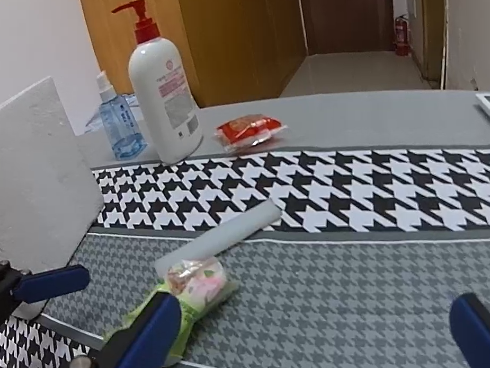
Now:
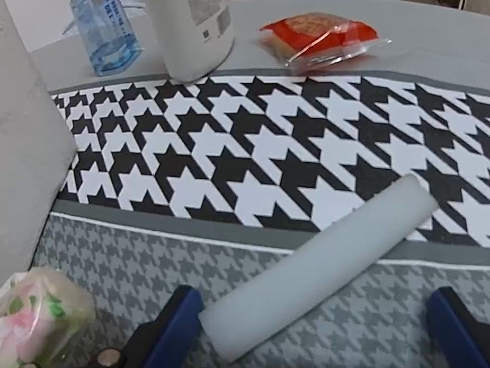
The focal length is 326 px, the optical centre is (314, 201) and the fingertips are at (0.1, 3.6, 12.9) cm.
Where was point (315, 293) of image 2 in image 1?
[207, 252]
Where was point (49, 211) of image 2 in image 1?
[86, 232]
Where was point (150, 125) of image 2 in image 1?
[148, 188]
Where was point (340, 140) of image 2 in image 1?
[245, 188]
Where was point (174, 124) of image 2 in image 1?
[161, 187]
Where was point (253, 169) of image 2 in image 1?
[196, 206]
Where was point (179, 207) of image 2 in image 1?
[157, 225]
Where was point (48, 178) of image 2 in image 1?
[87, 215]
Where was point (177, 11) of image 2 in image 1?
[161, 121]
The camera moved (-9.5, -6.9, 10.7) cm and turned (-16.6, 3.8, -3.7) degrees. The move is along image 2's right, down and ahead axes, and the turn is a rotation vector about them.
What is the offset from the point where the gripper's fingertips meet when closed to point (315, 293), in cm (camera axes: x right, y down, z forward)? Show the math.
Match in image 1: (207, 252)
Lens distortion: small
Without the rotation = (207, 252) rotated by (16.6, -3.8, 3.7) degrees = (182, 149)
Parallax in y = 149 - 293 = -144 px
Pixels from centre = 149 - 201 = -52 px
Depth = (focal length * move down - pixels from centre * move ahead) / parallax = (326 * (-6.9) - (-52) * 10.7) / (-144) = (-2249.4 - (-556.4)) / (-144) = -1693 / (-144) = 11.8 cm
Right of the camera = (x - centre x) * depth / focal length = (315 - 314) * 11.8 / 326 = 0.0 cm
Down from the camera = (y - centre y) * depth / focal length = (293 - 201) * 11.8 / 326 = 3.3 cm
Offset = (right, down, depth) - fingertips = (0.0, 3.3, 11.8) - (0.1, 3.6, 12.9) = (-0.1, -0.3, -1.1) cm
Would the fingertips close on that exact spot? yes
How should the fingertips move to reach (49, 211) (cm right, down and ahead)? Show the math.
Match in image 1: (86, 232)
Lens distortion: noticeable, but triangulation still works here
Without the rotation = (86, 232) rotated by (16.6, -3.8, 3.7) degrees = (48, 119)
Parallax in y = 119 - 211 = -92 px
Pixels from centre = 119 - 201 = -82 px
Depth = (focal length * move down - pixels from centre * move ahead) / parallax = (326 * (-6.9) - (-82) * 10.7) / (-92) = (-2249.4 - (-877.4)) / (-92) = -1372 / (-92) = 14.9 cm
Right of the camera ~ -16.2 cm
Down from the camera ~ 0.6 cm
Offset = (right, down, depth) - fingertips = (-16.2, 0.6, 14.9) - (0.1, 3.6, 12.9) = (-16.3, -3.0, 2.0) cm
Would the fingertips close on that exact spot? no
